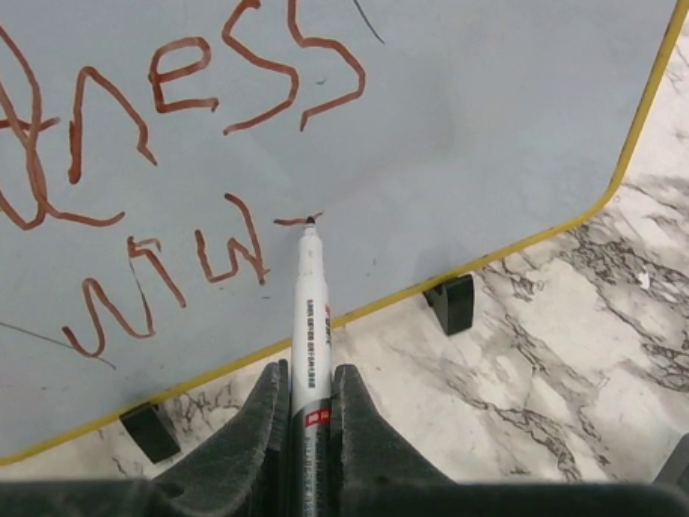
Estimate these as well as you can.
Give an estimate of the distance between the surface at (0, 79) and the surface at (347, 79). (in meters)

0.087 meters

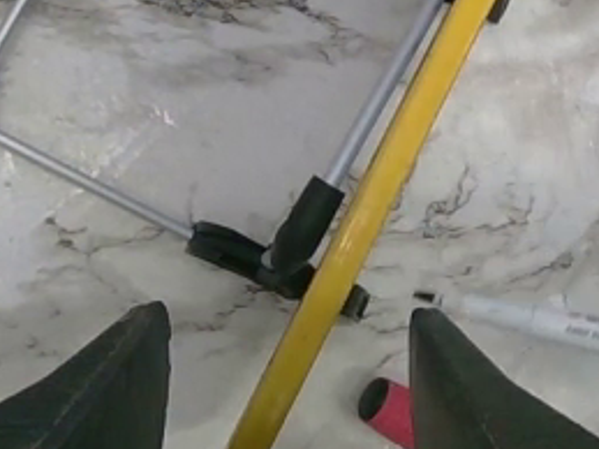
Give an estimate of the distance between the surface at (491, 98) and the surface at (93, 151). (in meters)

0.165 meters

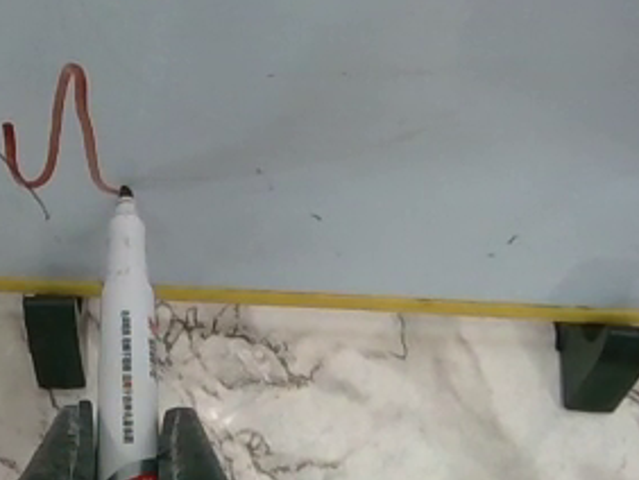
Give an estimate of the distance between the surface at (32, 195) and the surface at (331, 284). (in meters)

0.076 meters

